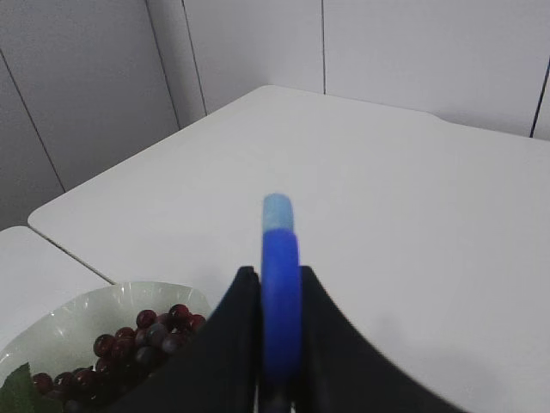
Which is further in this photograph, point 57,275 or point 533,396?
point 57,275

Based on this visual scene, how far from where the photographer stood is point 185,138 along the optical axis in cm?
83.5

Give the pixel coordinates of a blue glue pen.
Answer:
(278, 226)

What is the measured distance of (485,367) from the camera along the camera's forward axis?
37.3 centimetres

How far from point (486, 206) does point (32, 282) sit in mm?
590

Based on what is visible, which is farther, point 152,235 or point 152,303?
point 152,235

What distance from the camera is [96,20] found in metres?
1.019

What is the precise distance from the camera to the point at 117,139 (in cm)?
116.0

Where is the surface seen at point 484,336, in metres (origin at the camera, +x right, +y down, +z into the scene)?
(0.194, 0.138, 0.399)

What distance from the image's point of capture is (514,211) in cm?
54.7

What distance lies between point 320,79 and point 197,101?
1.485ft

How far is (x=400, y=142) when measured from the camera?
0.729 meters

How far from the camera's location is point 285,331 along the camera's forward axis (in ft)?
0.267

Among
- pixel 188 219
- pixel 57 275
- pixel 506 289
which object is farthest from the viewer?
pixel 188 219

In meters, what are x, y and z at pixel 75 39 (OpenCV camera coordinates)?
(-0.469, -0.351, 0.990)

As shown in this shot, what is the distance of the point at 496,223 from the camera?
0.532 meters

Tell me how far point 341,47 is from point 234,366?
0.864 meters

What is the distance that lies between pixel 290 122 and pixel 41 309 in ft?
1.755
